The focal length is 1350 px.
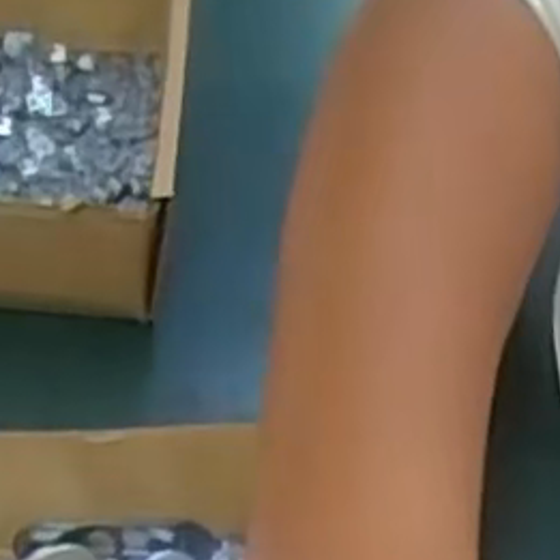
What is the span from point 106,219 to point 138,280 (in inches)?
1.07

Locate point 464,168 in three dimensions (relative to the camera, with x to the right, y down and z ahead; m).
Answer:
(0.043, -0.026, 0.324)

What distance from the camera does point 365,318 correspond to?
294mm

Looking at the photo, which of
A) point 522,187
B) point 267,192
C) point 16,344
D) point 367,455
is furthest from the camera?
point 267,192

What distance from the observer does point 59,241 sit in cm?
37.6

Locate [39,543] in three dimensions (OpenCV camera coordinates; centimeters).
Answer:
(-6.1, 6.8, 34.2)

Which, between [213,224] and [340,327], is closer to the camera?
[340,327]

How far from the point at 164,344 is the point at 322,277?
0.124 meters

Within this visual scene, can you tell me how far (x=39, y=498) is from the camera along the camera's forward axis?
33.3cm

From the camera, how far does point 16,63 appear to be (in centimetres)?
47.9

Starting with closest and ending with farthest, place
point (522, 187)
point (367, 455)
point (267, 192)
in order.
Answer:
1. point (367, 455)
2. point (522, 187)
3. point (267, 192)

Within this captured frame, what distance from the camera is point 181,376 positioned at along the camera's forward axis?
0.422 m

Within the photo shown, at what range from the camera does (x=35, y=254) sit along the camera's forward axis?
38.0 centimetres

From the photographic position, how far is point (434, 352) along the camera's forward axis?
287 mm

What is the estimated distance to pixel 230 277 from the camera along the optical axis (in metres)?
0.437

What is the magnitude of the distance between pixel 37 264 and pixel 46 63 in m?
0.119

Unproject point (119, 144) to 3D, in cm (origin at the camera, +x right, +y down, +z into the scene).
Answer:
(-5.5, -4.6, 45.5)

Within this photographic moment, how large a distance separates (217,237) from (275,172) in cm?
3.8

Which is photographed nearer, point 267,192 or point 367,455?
point 367,455

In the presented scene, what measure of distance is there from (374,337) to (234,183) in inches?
7.03
